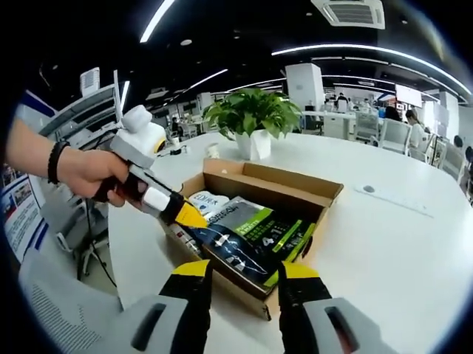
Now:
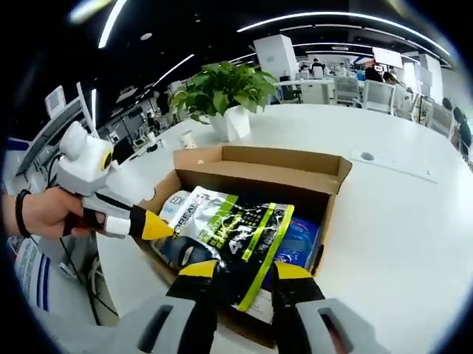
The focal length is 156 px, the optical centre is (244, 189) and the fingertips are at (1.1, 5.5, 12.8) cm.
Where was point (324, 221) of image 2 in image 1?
[315, 225]
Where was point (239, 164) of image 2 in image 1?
[257, 180]
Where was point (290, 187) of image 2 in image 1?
[293, 197]
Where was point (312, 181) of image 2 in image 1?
[313, 198]
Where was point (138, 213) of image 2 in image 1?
[177, 196]
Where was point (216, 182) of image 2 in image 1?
[237, 188]
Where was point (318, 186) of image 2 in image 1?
[316, 201]
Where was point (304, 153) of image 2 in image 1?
[312, 178]
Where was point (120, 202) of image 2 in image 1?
[160, 182]
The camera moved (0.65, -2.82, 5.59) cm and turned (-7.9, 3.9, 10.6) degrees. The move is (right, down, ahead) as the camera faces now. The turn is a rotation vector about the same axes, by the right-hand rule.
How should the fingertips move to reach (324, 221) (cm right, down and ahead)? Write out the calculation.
In image 1: (315, 225)
Lens distortion: significant, but it mostly cancels in the depth
Corrected for the turn = (315, 225) rotated by (7.9, -3.9, -10.6) degrees = (305, 190)
Parallax in y = 190 - 221 = -31 px
Pixels from centre = 190 - 189 = 1 px
Depth = (focal length * move down - pixels from centre * move ahead) / parallax = (156 * (-2.82) - 1 * 5.59) / (-31) = (-439.92 - 5.59) / (-31) = -445.51 / (-31) = 14.4 cm
Right of the camera: about 8.2 cm
Down from the camera: about 3.3 cm
Offset = (right, down, depth) - fingertips = (8.2, 3.3, 14.4) - (1.1, 5.5, 12.8) = (7.1, -2.2, 1.6) cm
Would the fingertips close on that exact spot? no
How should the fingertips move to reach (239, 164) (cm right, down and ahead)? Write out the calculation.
In image 1: (257, 180)
Lens distortion: small
Corrected for the turn = (257, 180) rotated by (7.9, -3.9, -10.6) degrees = (243, 157)
Parallax in y = 157 - 164 = -7 px, too small to triangulate
Depth: about 34.4 cm
Right of the camera = (x - centre x) * depth / focal length = (239 - 244) * 34.4 / 156 = -1.1 cm
Down from the camera = (y - centre y) * depth / focal length = (164 - 189) * 34.4 / 156 = -5.5 cm
Offset = (right, down, depth) - fingertips = (-1.1, -5.5, 34.4) - (1.1, 5.5, 12.8) = (-2.2, -11.0, 21.6) cm
Would the fingertips close on that exact spot? no
